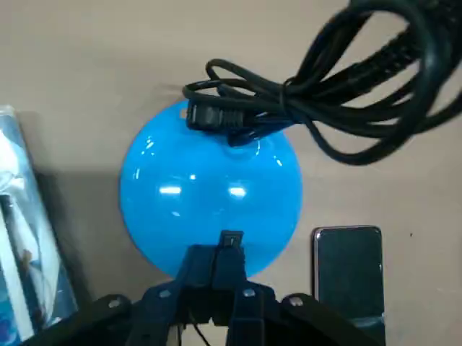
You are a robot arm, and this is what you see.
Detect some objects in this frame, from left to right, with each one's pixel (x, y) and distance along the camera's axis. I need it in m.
clear plastic package: [36, 293]; 0.161 m
blue round plate: [181, 187]; 0.193 m
black smartphone: [347, 271]; 0.246 m

